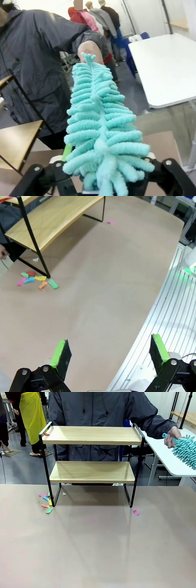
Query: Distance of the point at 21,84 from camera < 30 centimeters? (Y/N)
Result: N
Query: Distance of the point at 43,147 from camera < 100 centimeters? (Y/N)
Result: N
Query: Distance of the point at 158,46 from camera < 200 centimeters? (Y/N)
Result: Y
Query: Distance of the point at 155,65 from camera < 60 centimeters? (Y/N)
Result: N
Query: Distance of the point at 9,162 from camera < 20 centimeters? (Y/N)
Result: N
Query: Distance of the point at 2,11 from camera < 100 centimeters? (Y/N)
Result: Y
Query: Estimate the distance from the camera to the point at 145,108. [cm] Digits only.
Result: 179.2
